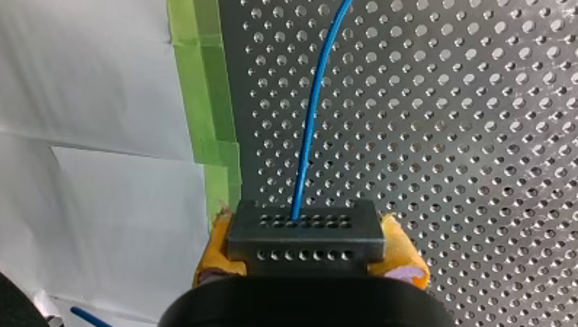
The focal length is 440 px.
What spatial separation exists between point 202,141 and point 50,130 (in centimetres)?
19.5

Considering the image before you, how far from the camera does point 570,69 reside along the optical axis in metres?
0.339

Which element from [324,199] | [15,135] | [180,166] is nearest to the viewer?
[324,199]

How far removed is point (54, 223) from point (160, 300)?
0.170 meters

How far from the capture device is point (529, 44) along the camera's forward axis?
0.341m

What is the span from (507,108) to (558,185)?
3.27 inches

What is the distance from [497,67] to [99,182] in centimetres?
43.3

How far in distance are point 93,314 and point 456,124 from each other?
55.6cm

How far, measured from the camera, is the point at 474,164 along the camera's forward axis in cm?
38.6

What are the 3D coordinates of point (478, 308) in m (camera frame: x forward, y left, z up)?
(0.439, -0.192, -0.148)

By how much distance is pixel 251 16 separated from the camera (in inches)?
15.31

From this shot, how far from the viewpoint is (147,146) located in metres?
0.472

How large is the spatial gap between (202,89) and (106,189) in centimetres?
18.8

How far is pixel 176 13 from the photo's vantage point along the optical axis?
406mm

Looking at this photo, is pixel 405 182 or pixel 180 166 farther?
pixel 180 166

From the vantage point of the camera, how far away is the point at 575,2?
322 millimetres

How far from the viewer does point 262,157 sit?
43.8 cm

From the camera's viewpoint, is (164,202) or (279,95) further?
(164,202)

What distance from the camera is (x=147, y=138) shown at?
0.468m

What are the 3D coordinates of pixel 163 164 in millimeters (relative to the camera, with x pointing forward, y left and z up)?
(476, 136, -2)

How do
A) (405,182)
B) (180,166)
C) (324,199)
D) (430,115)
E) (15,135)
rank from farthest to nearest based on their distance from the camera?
(15,135), (180,166), (324,199), (405,182), (430,115)

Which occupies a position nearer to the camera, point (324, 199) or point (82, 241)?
point (324, 199)

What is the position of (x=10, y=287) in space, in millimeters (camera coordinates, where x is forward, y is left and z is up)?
(639, 403, -179)
